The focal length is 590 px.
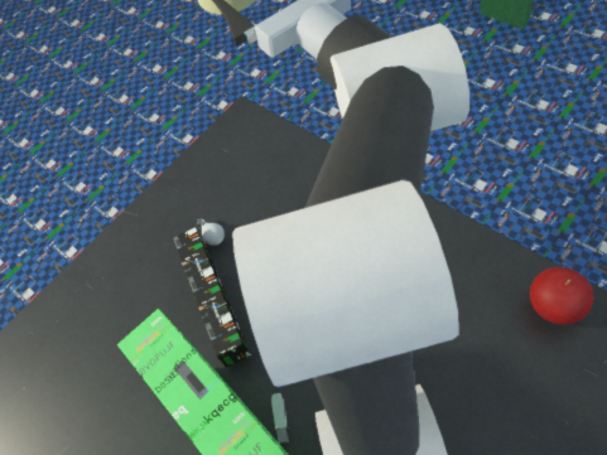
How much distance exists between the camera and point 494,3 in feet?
6.72

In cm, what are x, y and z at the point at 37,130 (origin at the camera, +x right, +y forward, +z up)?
(-101.8, 217.8, 37.1)

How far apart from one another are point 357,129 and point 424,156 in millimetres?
54

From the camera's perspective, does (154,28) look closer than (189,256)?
No

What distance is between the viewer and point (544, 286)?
2.265ft

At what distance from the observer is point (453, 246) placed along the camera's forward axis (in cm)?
79.3

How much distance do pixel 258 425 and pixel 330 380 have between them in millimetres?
198

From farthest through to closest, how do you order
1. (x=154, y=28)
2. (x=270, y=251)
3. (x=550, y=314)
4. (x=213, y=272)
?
(x=154, y=28) > (x=213, y=272) > (x=550, y=314) > (x=270, y=251)

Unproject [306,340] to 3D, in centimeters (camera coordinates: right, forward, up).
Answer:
(0.1, 27.7, -5.3)

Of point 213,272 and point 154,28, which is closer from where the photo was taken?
point 213,272

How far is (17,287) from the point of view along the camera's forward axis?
72.01 inches

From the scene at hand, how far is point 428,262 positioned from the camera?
0.895 feet

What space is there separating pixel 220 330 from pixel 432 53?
0.43 meters

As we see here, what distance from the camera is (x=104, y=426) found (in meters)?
0.74

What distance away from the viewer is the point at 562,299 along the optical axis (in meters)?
0.68

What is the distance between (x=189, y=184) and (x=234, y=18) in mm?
387

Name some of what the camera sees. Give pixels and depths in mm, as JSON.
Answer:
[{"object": "box", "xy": [211, 299], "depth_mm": 754}, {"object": "bulb", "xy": [211, 232], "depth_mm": 823}, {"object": "plug", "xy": [280, 417], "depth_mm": 700}]

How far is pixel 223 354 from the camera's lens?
2.359 ft
